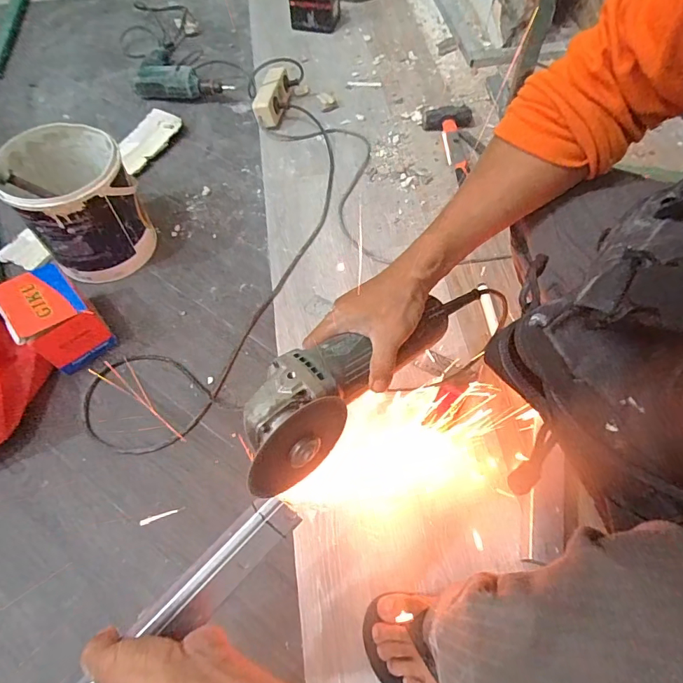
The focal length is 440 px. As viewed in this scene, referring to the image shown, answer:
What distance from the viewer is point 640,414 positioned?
197mm

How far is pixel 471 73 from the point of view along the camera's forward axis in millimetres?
1082

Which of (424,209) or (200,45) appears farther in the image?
(200,45)

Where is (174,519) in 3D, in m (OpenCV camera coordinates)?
(-0.224, 0.239, 0.595)

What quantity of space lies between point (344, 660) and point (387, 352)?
380 mm

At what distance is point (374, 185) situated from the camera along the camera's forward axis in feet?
2.930

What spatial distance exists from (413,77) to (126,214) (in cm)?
77.4

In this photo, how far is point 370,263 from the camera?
2.597ft

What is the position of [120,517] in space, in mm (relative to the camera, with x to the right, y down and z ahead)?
(-298, 238, 599)

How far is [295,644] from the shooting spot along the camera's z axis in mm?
518

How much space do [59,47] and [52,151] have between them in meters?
0.691

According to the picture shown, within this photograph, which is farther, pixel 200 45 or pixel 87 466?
pixel 200 45

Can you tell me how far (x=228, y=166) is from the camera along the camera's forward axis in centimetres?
93.5

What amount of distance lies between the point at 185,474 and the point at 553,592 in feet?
1.887

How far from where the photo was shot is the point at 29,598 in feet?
1.820

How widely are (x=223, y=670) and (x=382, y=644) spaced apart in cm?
27.7

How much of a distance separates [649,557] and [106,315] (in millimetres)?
787

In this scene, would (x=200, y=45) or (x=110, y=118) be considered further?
(x=200, y=45)

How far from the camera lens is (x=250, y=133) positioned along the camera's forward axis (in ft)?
3.283

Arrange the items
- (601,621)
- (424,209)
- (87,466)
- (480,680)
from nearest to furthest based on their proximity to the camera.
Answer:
(601,621) < (480,680) < (87,466) < (424,209)

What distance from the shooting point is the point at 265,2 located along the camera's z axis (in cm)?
128.4

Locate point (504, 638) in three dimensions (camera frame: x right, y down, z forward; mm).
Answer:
(53, 97, 145)

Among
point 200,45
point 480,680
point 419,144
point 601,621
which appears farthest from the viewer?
point 200,45
